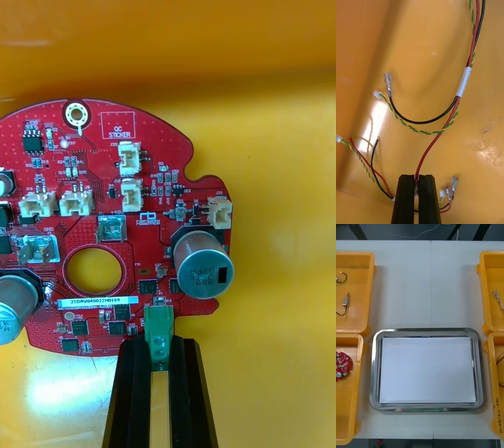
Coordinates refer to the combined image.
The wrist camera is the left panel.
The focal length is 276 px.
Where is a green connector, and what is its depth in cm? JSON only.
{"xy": [158, 328], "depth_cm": 9.3}
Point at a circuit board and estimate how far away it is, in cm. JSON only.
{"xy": [106, 231], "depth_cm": 8.8}
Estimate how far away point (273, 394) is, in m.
0.116
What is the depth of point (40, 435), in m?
0.115
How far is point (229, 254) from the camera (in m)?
0.103
